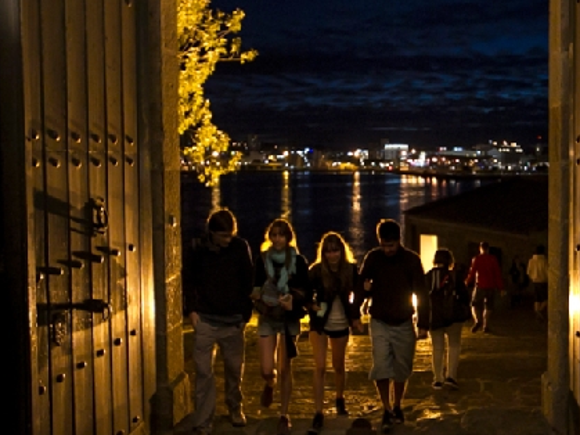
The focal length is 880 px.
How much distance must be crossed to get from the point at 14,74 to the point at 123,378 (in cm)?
245

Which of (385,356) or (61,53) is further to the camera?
(385,356)

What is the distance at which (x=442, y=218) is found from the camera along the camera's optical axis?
24.5 m

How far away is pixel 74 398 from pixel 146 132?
227 cm

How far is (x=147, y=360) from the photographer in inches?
242

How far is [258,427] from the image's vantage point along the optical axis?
6.66m

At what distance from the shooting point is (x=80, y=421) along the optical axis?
4836 millimetres

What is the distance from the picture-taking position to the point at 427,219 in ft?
82.3

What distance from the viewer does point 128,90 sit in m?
5.96

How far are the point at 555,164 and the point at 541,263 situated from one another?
7.51 metres

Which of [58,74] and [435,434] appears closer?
[58,74]

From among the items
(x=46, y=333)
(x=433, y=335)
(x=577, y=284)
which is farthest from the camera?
(x=433, y=335)

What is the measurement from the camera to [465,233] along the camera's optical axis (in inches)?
911

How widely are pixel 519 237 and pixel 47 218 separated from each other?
17548 millimetres

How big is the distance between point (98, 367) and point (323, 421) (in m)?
2.18

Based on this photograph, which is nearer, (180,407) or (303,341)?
(180,407)

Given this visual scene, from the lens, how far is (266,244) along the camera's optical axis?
6589mm

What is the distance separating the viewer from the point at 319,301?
6573 mm

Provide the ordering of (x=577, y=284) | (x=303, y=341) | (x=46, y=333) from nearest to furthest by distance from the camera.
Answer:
(x=46, y=333) < (x=577, y=284) < (x=303, y=341)

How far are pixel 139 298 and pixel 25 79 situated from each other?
2.29 m

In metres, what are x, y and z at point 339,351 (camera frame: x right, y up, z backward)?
(0.38, -1.02, -6.70)

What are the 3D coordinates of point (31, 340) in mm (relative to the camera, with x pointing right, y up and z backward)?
(-1166, -552, -3964)

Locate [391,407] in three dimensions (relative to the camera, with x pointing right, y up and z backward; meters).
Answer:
(0.79, -1.49, -6.92)
